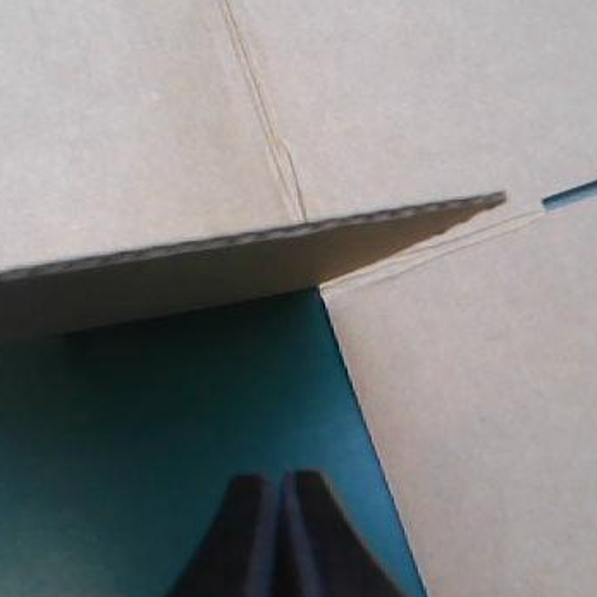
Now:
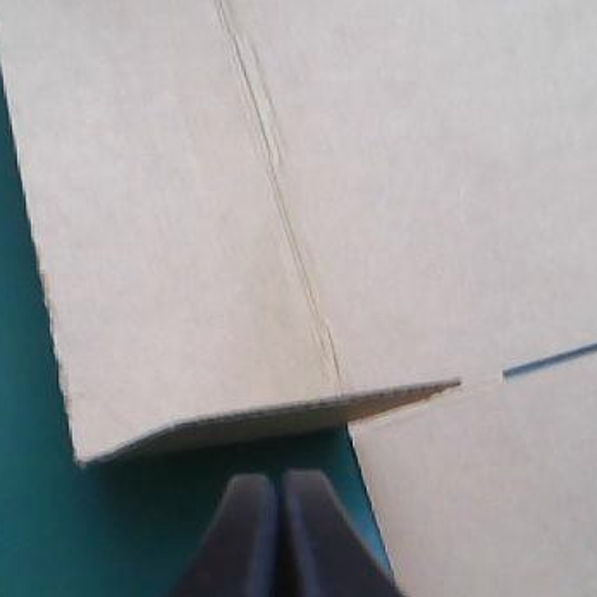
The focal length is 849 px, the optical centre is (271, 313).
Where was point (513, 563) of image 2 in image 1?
[563, 467]
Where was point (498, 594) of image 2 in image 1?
[542, 512]
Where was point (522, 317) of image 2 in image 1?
[568, 119]
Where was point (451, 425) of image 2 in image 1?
[469, 278]
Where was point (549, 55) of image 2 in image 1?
out of view
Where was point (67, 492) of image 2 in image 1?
out of view
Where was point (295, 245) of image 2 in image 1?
[240, 36]
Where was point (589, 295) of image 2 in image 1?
out of view
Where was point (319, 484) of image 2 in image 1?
on the gripper
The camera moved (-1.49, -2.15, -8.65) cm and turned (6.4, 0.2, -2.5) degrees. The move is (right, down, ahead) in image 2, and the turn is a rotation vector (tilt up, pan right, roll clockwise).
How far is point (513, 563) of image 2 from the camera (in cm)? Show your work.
Same point in image 1: (563, 467)
Lens distortion: small
Without the rotation = (563, 467) rotated by (-6.4, -0.2, 2.5) degrees = (559, 580)
Shift in x = 559 − 513 = 46 px
Pixels from centre = 559 − 271 = 288 px
Depth = (focal length × move right − pixels from centre × move ahead) ÷ shift = (849 × (-1.49) − 288 × (-8.65)) ÷ 46 = (-1265.01 − (-2491.2)) ÷ 46 = 1226.19 ÷ 46 = 26.7 cm
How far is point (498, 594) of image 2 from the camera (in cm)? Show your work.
Same point in image 1: (542, 512)
Lens distortion: small
Without the rotation = (542, 512) rotated by (-6.4, -0.2, 2.5) degrees = (537, 627)
Shift in x = 537 − 498 = 39 px
Pixels from centre = 537 − 271 = 266 px
Depth = (focal length × move right − pixels from centre × move ahead) ÷ shift = (849 × (-1.49) − 266 × (-8.65)) ÷ 39 = (-1265.01 − (-2300.9)) ÷ 39 = 1035.89 ÷ 39 = 26.6 cm
